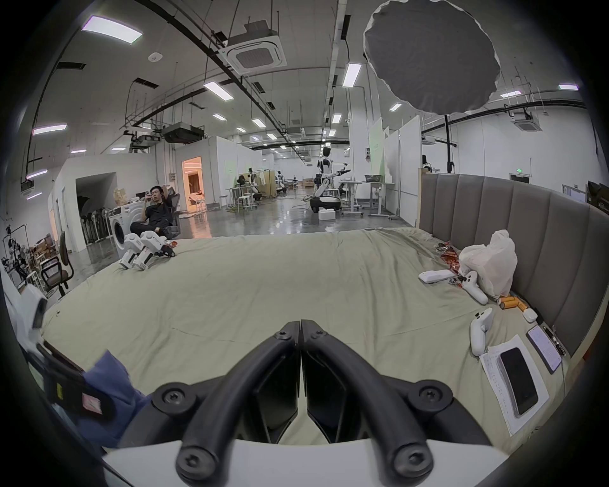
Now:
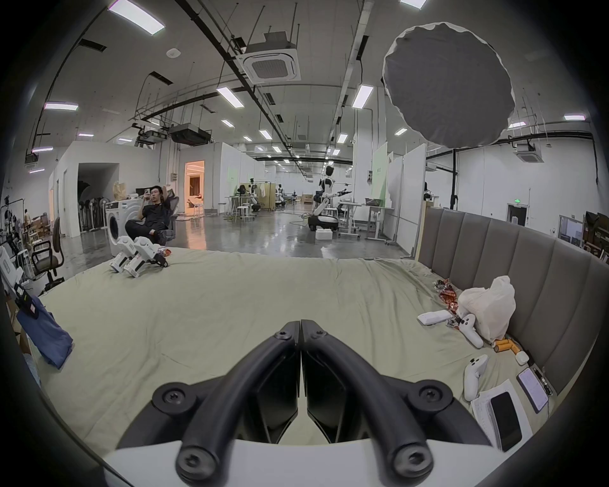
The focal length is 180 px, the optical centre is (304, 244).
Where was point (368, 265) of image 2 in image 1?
[368, 234]
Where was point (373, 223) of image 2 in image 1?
[375, 200]
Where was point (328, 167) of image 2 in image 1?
[325, 148]
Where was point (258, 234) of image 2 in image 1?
[262, 221]
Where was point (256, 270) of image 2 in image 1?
[259, 248]
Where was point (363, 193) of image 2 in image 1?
[362, 171]
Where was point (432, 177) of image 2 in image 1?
[431, 149]
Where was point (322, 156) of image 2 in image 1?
[319, 139]
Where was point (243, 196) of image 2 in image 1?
[243, 186]
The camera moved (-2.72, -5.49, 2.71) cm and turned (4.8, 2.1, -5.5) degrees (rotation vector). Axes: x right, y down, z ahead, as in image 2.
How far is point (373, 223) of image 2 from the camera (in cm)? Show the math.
Match in image 1: (375, 200)
Lens distortion: small
Without the rotation = (375, 200) rotated by (-4.8, -2.1, 5.5) degrees = (370, 223)
Parallax in x = 370 - 373 = -3 px, too small to triangulate
Depth ≈ 488.2 cm
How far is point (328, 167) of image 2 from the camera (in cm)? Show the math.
Match in image 1: (325, 148)
Lens distortion: too large to triangulate
Depth ≈ 398.0 cm
